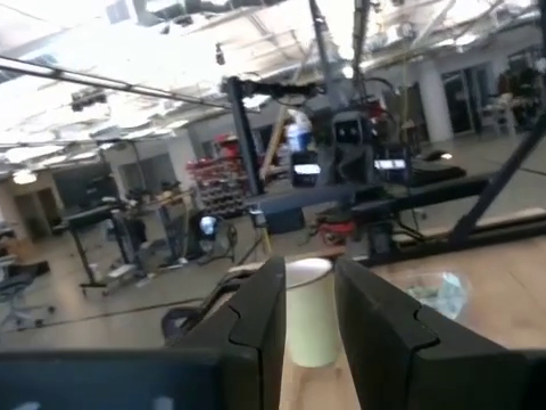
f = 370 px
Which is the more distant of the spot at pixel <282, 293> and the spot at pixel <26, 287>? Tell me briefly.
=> Farther: the spot at pixel <26, 287>
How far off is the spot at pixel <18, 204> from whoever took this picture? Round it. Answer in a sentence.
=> It's 4.6 m away.
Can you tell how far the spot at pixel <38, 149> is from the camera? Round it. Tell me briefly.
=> 4.6 m, roughly.
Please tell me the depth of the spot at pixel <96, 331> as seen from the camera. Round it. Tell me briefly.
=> 2.8 m from the camera.
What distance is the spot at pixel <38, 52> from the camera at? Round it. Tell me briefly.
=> About 3.7 m.
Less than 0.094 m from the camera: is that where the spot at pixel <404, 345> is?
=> yes
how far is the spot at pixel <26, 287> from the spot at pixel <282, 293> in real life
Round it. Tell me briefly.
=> 5.1 m
